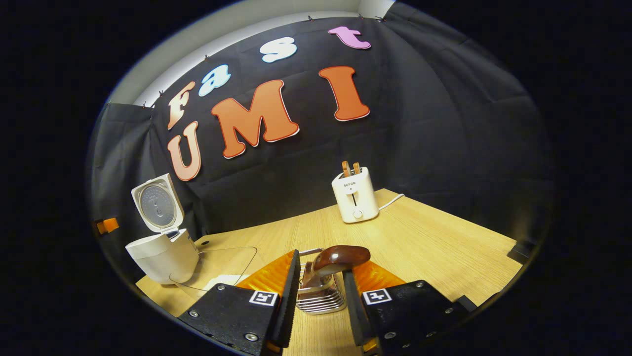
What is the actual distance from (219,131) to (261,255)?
0.603 metres

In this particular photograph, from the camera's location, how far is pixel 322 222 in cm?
58.4

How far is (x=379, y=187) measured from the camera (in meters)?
0.702

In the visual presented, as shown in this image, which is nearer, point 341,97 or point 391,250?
point 391,250

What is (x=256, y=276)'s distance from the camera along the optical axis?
89mm

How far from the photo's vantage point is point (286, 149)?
61.8 cm

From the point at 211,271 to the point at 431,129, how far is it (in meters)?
1.009

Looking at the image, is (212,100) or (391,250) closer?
(391,250)

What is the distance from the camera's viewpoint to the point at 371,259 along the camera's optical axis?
11.68 inches

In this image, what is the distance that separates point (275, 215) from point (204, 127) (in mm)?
607

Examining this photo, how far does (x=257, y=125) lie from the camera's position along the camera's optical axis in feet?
1.885

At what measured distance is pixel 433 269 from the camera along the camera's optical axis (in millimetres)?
187

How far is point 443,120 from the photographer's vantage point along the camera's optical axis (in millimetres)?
426

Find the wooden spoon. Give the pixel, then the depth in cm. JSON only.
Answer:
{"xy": [340, 257], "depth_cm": 9.6}

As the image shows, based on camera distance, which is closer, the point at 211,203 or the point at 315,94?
the point at 315,94

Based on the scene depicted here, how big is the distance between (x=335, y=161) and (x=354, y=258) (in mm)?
575

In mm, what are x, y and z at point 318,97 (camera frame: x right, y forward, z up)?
(4, 557, 385)

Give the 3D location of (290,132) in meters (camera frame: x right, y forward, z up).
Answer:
(-0.105, 0.592, 0.222)
